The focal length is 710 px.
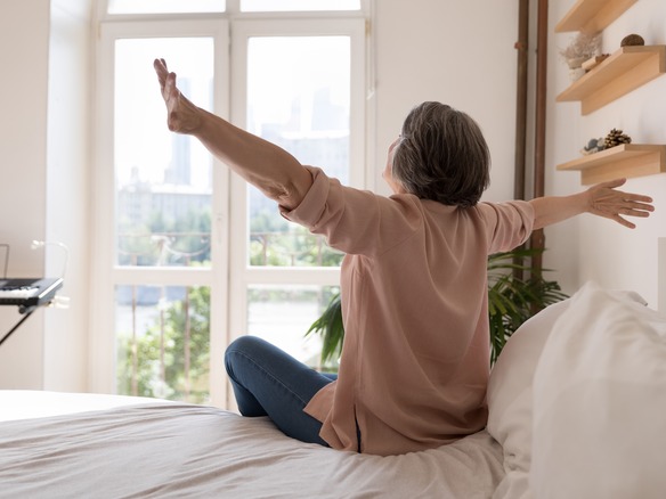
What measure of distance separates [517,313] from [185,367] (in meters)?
1.83

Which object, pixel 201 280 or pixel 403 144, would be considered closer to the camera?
pixel 403 144

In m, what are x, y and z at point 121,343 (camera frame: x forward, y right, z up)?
(3.80, -1.13, -0.50)

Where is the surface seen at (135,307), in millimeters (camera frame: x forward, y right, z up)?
(3778, -1053, -307)

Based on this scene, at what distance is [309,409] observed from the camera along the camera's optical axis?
1552 mm

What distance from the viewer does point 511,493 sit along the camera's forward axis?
3.64 feet

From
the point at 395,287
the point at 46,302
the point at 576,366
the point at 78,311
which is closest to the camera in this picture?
the point at 576,366

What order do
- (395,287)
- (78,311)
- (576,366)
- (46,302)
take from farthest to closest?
1. (78,311)
2. (46,302)
3. (395,287)
4. (576,366)

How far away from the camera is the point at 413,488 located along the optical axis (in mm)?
1262

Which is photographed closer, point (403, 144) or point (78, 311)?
point (403, 144)

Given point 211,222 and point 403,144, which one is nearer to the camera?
point 403,144

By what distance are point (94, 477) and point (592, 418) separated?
0.91 m

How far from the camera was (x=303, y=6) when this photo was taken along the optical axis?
3.69m

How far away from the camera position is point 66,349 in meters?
3.55

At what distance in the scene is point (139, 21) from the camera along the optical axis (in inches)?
146

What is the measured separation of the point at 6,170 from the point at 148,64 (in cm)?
94

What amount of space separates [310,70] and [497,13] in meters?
0.96

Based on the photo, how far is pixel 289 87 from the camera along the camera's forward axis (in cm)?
370

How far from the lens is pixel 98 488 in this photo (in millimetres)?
1254

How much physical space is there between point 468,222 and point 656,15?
1019mm

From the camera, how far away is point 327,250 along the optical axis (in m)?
3.69

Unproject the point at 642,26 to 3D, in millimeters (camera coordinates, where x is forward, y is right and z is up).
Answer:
(2184, 937, 675)

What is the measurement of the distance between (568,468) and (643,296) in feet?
5.13
